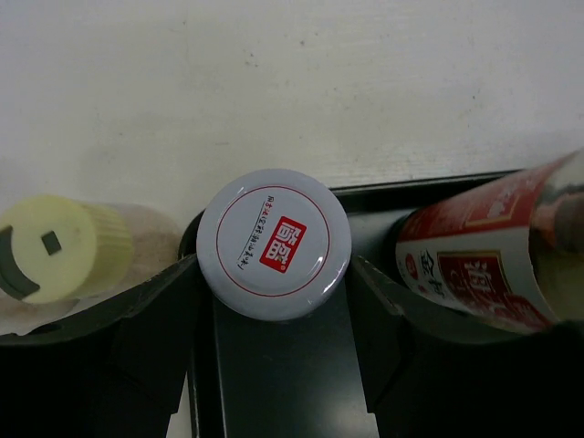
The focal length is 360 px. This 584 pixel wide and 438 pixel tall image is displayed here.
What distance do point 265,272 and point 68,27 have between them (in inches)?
10.60

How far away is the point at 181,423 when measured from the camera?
0.242 meters

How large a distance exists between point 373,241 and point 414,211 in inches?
1.38

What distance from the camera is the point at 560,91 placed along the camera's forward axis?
0.264m

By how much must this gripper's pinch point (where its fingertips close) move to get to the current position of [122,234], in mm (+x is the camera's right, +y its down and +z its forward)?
(-75, -12, 23)

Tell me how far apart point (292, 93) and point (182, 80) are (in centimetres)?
8.3

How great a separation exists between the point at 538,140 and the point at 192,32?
0.273 meters

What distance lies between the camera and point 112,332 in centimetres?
7.4

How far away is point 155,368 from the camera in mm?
97

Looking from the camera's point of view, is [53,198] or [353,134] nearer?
[53,198]

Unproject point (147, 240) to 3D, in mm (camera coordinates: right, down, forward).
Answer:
(-89, 11, 229)

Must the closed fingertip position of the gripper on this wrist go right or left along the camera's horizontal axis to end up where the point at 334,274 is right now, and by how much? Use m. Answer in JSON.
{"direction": "right", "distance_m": 0.023}

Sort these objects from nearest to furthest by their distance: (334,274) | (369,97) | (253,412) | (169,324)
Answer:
(169,324), (334,274), (253,412), (369,97)

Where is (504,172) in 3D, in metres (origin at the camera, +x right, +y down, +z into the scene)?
(0.150, -0.036, 0.242)

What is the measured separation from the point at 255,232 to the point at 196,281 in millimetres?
30

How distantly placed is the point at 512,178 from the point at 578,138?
19.5 centimetres

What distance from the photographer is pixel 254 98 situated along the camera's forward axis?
0.264 m

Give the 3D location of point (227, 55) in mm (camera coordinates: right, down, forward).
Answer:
(-44, -128, 268)

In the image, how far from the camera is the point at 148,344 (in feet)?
0.303

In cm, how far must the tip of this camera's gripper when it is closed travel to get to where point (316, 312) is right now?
11.2

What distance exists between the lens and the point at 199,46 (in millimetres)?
269

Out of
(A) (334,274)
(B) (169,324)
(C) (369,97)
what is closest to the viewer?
(B) (169,324)

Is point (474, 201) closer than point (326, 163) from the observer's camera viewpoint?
Yes

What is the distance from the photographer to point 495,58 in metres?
0.267

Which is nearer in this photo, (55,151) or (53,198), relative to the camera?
(53,198)

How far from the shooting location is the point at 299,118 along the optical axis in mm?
263

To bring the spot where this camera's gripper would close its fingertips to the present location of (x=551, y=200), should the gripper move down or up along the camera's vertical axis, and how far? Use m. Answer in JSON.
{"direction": "up", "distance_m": 0.023}
